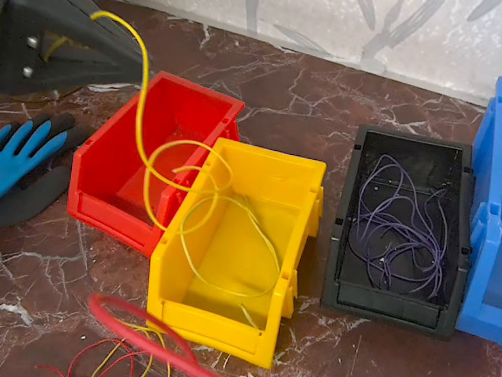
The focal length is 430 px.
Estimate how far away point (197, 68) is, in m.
0.654
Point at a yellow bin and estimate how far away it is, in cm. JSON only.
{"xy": [224, 239], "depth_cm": 47.4}
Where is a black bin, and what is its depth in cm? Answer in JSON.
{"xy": [433, 162], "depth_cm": 47.6}
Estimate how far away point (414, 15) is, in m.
0.607
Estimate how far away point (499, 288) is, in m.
0.440
